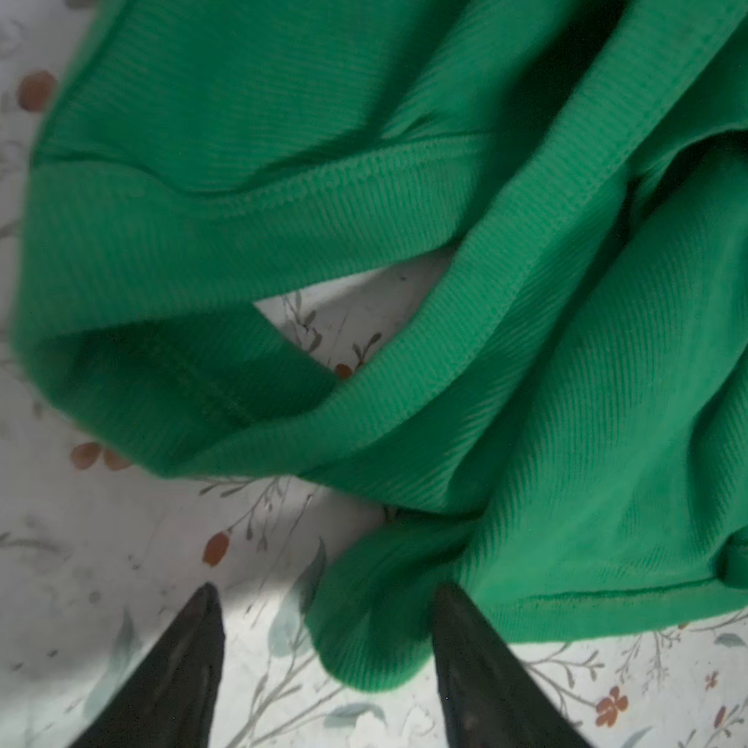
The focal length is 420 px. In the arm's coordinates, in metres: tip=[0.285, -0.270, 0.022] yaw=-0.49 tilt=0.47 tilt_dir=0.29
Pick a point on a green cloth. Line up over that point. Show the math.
Green cloth: pixel (656, 419)
Going straight down, the gripper lands at: (305, 564)
Error right in the picture ≈ 0.080 m
Error up in the picture ≈ 0.038 m
Picture right, in the arm's axes = (cos(yaw), sin(yaw)) = (cos(-0.49), sin(-0.49)) = (0.882, -0.471)
Picture up, in the arm's axes = (-sin(yaw), cos(yaw)) = (0.471, 0.882)
Move = error right × picture right + error up × picture up = 0.080 × (0.882, -0.471) + 0.038 × (0.471, 0.882) = (0.088, -0.004) m
New position = tip + move = (0.285, -0.270) + (0.088, -0.004) = (0.373, -0.274) m
Distance to move = √(0.088² + (-0.004)²) = 0.088 m
Lined up before the move (within 0.02 m)? 0.088 ≥ 0.02, so no
